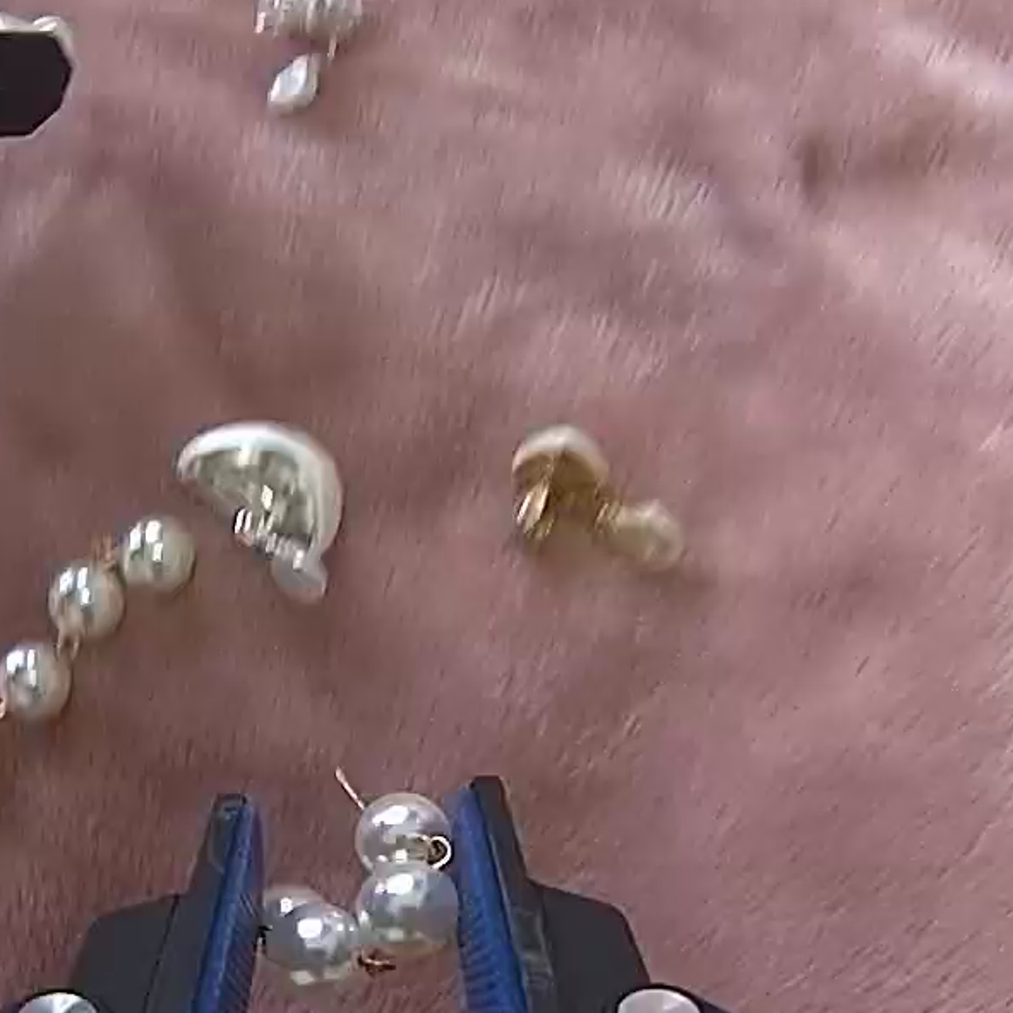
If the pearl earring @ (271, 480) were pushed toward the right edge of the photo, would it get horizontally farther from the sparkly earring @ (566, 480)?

no

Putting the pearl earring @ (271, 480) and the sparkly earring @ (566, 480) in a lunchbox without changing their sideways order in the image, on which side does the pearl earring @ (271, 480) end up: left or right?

left

